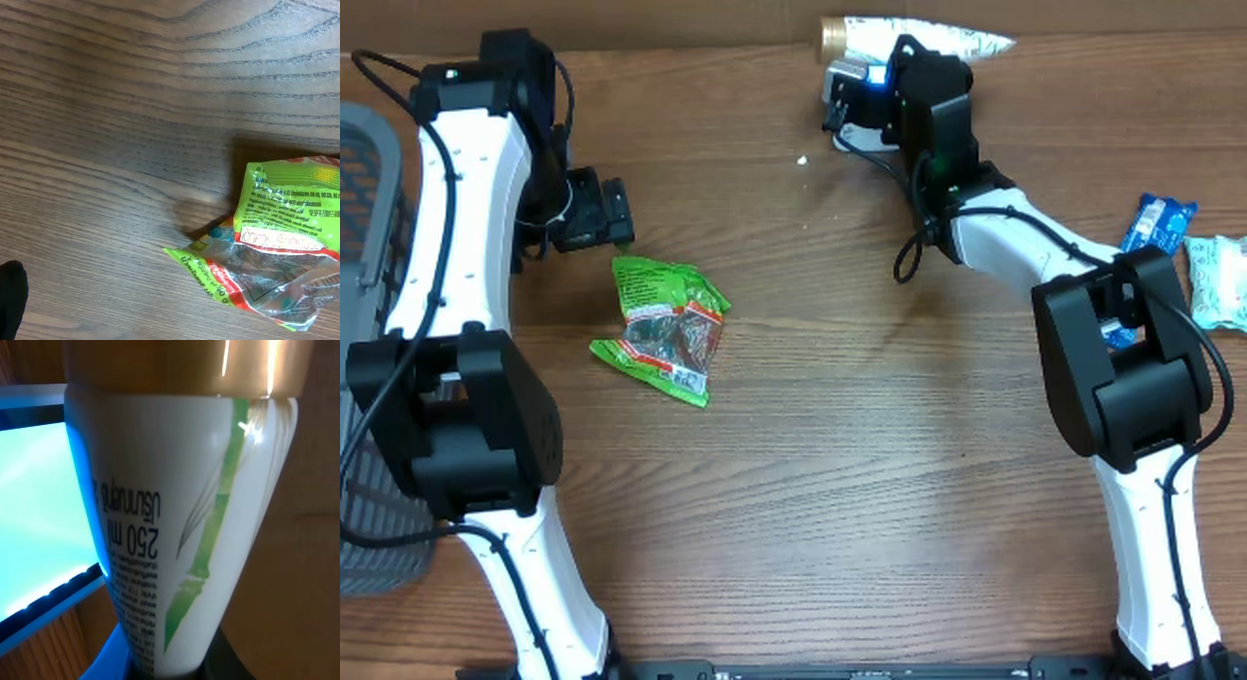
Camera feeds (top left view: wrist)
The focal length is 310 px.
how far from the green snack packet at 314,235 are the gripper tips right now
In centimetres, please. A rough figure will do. It's 10 cm.
